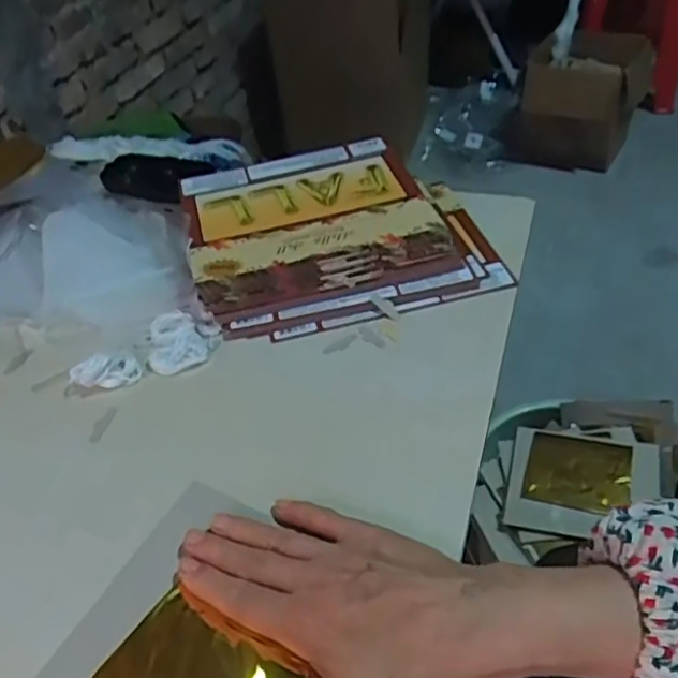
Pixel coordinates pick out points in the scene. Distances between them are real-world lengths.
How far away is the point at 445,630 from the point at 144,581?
17.0 centimetres

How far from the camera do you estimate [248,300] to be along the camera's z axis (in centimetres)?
48.9

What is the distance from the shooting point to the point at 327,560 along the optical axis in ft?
1.09

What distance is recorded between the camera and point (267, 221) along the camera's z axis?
0.53 meters

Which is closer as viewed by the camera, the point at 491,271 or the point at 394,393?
the point at 394,393

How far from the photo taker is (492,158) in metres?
2.11

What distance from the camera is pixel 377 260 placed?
0.50m

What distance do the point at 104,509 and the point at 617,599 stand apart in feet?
0.94

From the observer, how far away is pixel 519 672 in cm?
28.6

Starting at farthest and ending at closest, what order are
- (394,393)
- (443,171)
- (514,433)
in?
(443,171)
(514,433)
(394,393)

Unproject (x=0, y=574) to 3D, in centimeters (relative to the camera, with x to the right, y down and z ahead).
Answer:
(-19.0, 13.2, 37.6)

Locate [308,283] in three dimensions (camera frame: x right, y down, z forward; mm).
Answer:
(-22, -41, 493)

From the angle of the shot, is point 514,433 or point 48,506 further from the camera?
point 514,433

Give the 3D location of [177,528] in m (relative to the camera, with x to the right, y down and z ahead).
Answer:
(-0.093, 0.110, 0.388)

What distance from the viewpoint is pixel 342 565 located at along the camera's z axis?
0.32 m

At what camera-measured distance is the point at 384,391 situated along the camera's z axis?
44.2cm

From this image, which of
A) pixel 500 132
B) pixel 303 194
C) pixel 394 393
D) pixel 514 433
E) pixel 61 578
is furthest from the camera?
pixel 500 132

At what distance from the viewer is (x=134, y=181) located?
2.062ft

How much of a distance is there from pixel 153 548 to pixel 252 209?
279mm

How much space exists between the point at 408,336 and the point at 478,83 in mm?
1896

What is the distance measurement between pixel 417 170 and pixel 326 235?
1.62 meters

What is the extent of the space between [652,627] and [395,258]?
0.969 ft

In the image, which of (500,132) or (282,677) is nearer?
(282,677)
